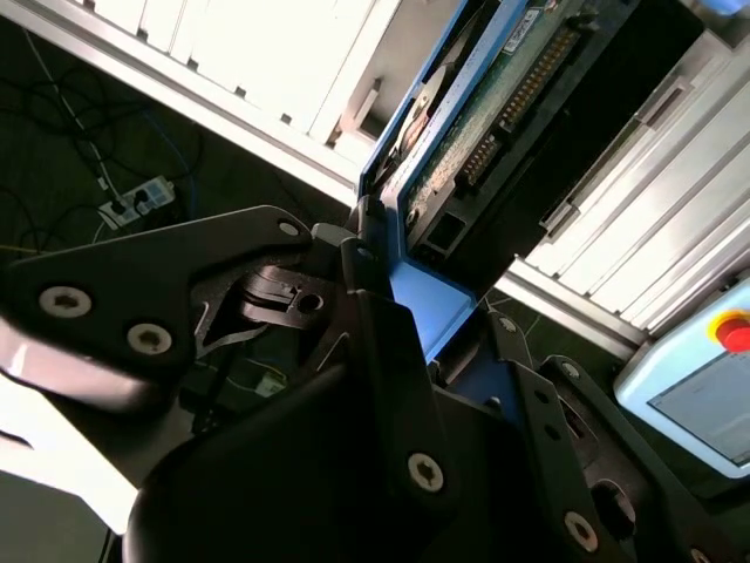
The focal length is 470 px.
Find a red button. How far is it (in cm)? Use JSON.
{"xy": [733, 333], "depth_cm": 39.5}
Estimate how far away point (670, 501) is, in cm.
8.9
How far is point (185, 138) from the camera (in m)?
1.233
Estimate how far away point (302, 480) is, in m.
0.064
